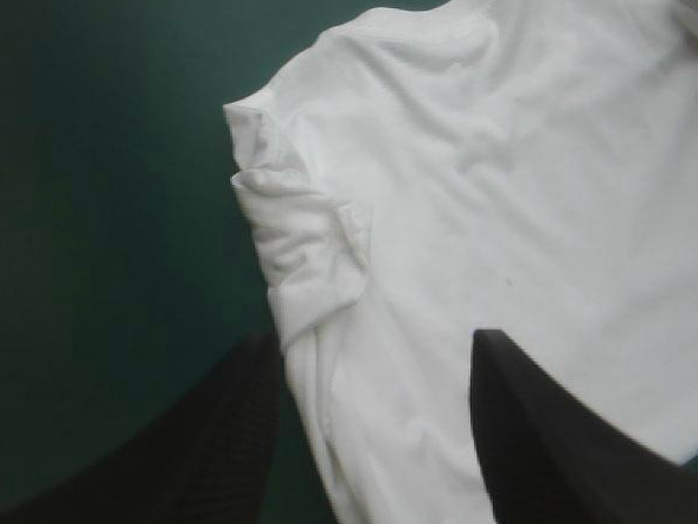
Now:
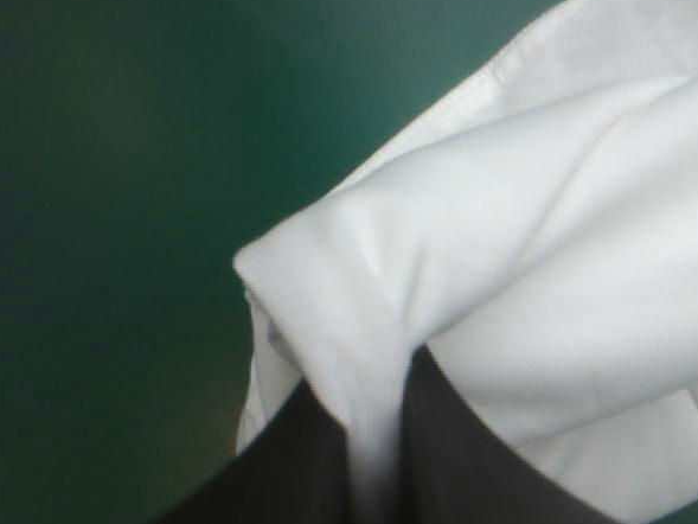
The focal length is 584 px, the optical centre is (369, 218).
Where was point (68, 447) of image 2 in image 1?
[69, 412]
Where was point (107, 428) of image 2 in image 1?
[92, 396]
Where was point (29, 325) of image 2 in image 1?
[39, 347]
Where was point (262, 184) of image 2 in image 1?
[171, 251]
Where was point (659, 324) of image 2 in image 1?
[358, 284]
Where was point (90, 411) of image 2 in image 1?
[81, 389]
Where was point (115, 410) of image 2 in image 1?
[96, 385]
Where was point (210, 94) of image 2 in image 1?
[138, 208]
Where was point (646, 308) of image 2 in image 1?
[352, 279]
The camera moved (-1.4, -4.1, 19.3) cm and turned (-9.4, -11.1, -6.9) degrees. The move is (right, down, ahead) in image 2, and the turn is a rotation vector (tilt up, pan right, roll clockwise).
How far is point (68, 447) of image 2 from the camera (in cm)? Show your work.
Same point in image 1: (69, 412)
Lens distortion: small
Without the rotation = (69, 412) rotated by (9.4, 11.1, 6.9) degrees = (195, 273)
Disparity in y = 273 - 447 = -174 px
Pixels from centre = 273 - 218 = 55 px
Depth = (focal length * move down - pixels from centre * move ahead) / disparity = (584 * (-4.1) - 55 * 19.3) / (-174) = (-2394.4 - 1061.5) / (-174) = -3455.9 / (-174) = 19.9 cm
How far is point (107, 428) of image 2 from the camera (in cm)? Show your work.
Same point in image 1: (92, 396)
Lens distortion: small
Without the rotation = (92, 396) rotated by (9.4, 11.1, 6.9) degrees = (215, 262)
Disparity in y = 262 - 428 = -166 px
Pixels from centre = 262 - 218 = 44 px
Depth = (focal length * move down - pixels from centre * move ahead) / disparity = (584 * (-4.1) - 44 * 19.3) / (-166) = (-2394.4 - 849.2) / (-166) = -3243.6 / (-166) = 19.5 cm
